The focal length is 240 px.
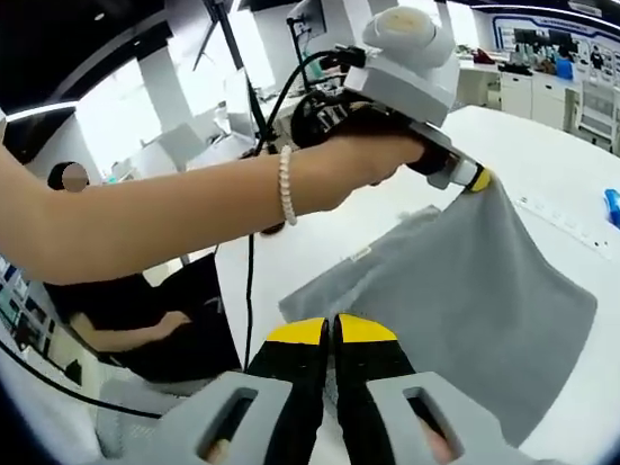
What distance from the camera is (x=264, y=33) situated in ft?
10.942

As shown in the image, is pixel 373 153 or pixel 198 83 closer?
pixel 373 153

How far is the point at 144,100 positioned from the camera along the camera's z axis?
309.3cm

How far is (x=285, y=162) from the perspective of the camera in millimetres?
134

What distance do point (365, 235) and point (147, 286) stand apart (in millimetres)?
796

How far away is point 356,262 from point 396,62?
319 mm

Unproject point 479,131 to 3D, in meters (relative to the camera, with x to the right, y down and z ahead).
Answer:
(0.574, -0.332, 0.602)

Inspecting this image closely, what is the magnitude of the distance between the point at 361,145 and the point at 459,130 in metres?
0.753

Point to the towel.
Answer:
(469, 285)

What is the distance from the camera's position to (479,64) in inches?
79.86

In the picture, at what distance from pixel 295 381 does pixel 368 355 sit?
0.028 m

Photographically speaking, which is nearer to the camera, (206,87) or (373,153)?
(373,153)

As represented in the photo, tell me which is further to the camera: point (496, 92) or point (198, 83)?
point (198, 83)

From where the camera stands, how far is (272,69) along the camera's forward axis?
12.226ft

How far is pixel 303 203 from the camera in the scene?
0.465 feet

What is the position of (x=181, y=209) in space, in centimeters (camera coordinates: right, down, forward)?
(-7.6, -1.2, 12.5)

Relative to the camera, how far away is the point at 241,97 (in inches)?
26.36

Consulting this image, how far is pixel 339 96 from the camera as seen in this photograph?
0.489 feet
